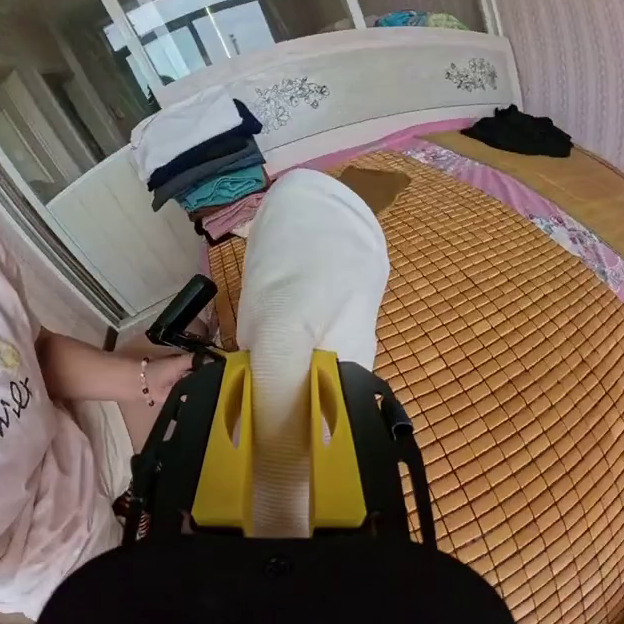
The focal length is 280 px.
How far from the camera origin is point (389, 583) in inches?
1.42

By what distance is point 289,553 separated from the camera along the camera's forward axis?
0.135 ft

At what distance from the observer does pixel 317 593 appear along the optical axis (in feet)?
0.11

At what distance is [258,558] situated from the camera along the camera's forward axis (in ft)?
0.13

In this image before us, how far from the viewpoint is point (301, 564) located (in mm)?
39

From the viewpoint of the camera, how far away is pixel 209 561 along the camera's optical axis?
3.7 cm

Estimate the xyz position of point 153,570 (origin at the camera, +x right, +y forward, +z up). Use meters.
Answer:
(-0.029, 0.033, -0.048)

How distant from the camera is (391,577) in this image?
37mm

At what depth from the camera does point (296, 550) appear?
4.2 centimetres

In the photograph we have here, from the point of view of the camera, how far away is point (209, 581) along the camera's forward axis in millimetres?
33
